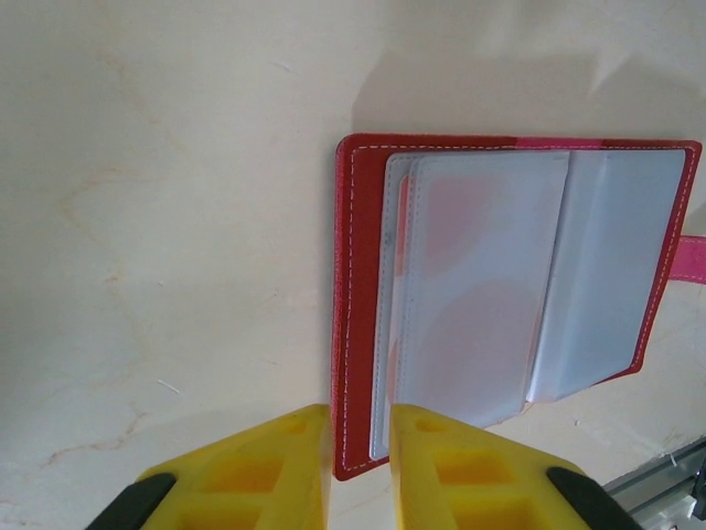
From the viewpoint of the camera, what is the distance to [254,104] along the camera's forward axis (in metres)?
0.09

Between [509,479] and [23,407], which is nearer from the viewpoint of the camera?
[509,479]

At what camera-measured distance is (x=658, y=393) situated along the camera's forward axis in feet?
0.77

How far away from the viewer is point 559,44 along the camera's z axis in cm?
12.9

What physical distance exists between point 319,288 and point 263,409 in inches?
1.47

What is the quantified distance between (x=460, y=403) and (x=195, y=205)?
105 millimetres

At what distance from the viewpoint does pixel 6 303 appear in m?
0.09

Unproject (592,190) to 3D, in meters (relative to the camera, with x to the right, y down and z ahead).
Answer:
(0.080, -0.025, 0.144)

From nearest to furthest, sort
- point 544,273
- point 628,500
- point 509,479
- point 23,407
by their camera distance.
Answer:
point 509,479, point 23,407, point 544,273, point 628,500

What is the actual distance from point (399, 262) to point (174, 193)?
0.189 feet

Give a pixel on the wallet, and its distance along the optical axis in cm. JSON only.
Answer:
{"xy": [519, 276], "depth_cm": 13.9}

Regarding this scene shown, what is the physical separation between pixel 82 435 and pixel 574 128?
165 mm

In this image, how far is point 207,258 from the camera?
100 mm

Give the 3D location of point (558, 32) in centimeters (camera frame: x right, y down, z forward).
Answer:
(6.1, -6.8, 12.7)

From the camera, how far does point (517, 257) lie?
5.37 inches

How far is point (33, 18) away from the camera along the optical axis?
7.4 centimetres

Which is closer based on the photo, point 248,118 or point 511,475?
point 511,475

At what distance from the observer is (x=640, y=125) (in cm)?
15.7
